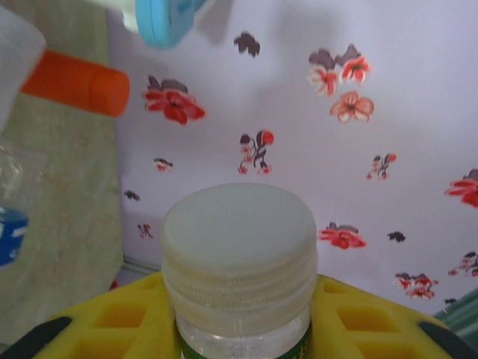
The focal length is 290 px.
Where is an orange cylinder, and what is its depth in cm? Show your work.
Location: (63, 78)
Edge pixels: (71, 106), (84, 60)
Span in pixels = √((84 - 71)² + (106 - 60)²) = 48 px
Physical span ≈ 4.9 cm
Distance = focal length · physical span / span in pixels = 290 · 4.9 / 48 = 29.6 cm
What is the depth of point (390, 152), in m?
0.54
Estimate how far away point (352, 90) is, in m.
0.48
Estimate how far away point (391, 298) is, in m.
0.87
